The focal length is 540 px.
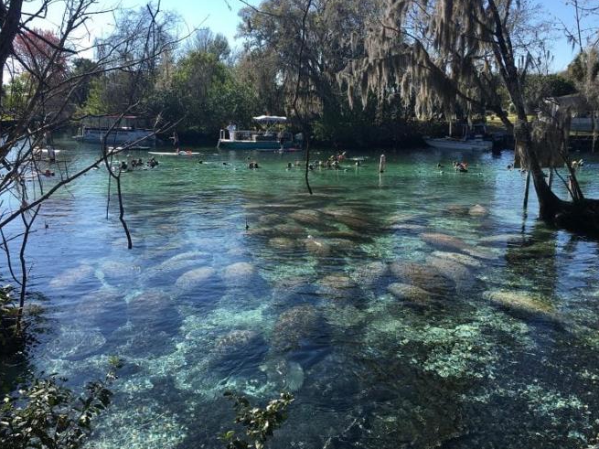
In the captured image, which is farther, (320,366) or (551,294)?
(551,294)

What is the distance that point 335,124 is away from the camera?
4941 cm

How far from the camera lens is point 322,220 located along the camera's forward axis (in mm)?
16994

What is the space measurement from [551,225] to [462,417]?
38.5ft

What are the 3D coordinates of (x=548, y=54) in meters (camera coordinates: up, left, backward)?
(5.94, -8.69, -19.03)

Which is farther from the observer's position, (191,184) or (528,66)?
(191,184)

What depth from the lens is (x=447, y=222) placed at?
54.8 feet

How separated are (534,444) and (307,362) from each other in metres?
2.88

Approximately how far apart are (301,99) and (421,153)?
10.9 m

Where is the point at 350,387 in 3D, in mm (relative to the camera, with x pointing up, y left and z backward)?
(-1979, -622, -6627)

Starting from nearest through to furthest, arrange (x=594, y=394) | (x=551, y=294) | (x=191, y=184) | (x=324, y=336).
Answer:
(x=594, y=394)
(x=324, y=336)
(x=551, y=294)
(x=191, y=184)

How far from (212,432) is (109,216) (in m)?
13.3

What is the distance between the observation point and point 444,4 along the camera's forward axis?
47.8 ft

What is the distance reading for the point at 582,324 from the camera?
855cm

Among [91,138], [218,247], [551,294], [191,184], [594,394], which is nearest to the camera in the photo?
[594,394]

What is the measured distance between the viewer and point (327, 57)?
45698 millimetres

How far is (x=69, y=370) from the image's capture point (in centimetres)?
694

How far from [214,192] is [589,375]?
18.7 meters

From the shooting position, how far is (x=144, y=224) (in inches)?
650

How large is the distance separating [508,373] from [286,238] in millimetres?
8299

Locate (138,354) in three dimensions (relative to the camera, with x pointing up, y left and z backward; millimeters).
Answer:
(-1793, 2223, -7488)

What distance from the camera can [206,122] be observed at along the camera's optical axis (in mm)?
55734

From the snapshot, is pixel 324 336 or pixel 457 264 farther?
pixel 457 264
